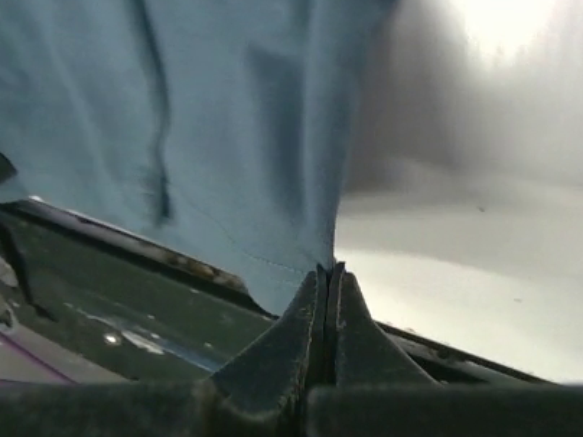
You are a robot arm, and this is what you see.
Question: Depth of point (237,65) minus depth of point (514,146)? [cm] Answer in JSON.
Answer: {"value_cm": 3.2}

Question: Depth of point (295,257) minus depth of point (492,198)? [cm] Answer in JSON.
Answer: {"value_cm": 4.3}

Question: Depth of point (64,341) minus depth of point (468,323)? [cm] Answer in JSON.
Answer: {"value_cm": 24.3}

